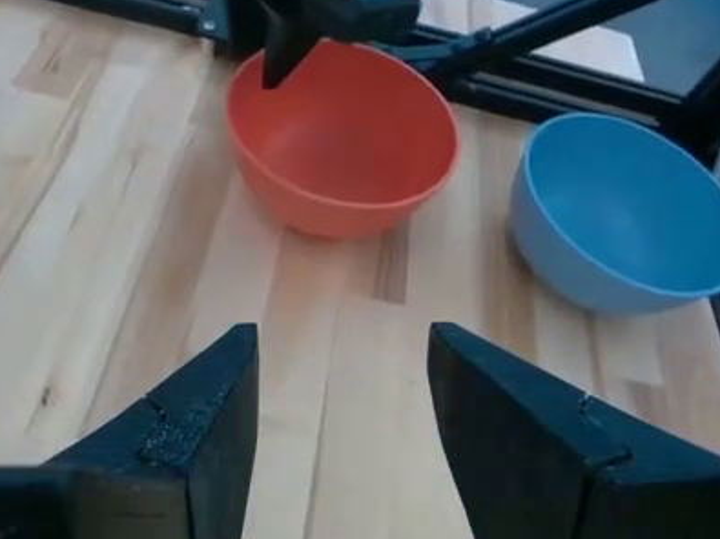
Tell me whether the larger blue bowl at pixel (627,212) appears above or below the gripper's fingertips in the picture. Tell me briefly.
The larger blue bowl at pixel (627,212) appears above the gripper's fingertips in the picture.
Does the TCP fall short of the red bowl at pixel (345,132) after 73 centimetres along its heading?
Nope
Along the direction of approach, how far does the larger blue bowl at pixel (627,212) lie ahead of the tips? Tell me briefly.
32.0 centimetres along the approach axis.
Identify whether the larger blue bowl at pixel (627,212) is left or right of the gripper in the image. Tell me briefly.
Looks like right.
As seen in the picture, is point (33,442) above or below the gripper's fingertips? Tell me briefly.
In the picture, point (33,442) is below the gripper's fingertips.
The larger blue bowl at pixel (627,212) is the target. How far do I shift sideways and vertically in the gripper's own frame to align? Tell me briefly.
Shift 23.6 centimetres to the right and 6.7 centimetres down.
